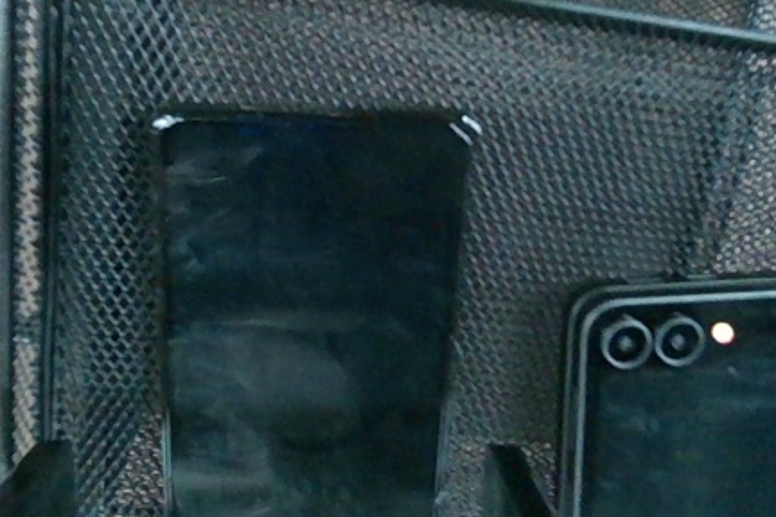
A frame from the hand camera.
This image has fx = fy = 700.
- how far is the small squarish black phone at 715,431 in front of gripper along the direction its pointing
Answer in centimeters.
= 1.3
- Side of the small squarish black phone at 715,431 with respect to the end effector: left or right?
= right
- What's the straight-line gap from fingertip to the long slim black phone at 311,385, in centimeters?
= 1.9
